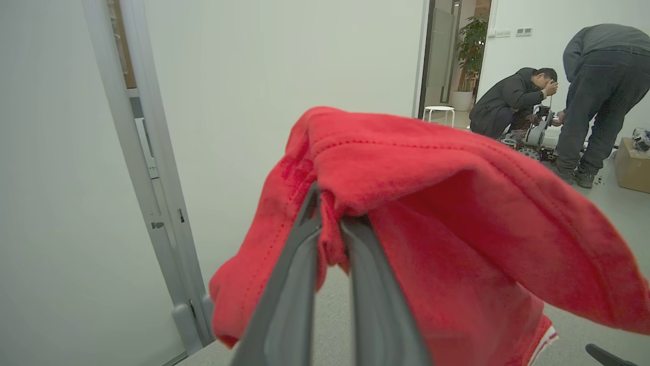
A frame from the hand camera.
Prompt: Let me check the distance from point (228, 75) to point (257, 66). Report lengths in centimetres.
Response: Estimated: 8 cm.

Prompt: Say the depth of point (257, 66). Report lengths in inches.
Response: That's 24 in.

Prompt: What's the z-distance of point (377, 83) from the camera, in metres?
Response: That's 0.91 m.

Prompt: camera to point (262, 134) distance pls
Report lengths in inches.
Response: 26 in.

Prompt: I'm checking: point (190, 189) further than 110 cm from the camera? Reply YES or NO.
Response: NO

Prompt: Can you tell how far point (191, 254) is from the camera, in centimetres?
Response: Estimated at 61 cm.

